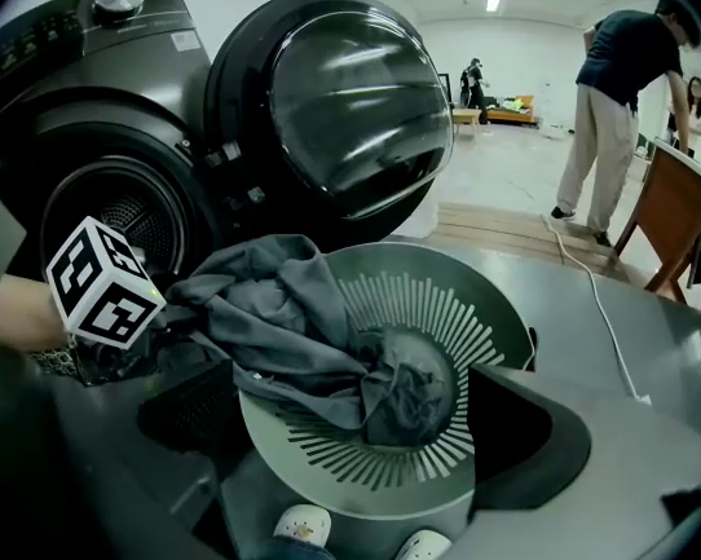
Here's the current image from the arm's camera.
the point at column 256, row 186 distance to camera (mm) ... 239
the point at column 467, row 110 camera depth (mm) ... 2384
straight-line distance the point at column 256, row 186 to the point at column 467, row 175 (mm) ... 2160
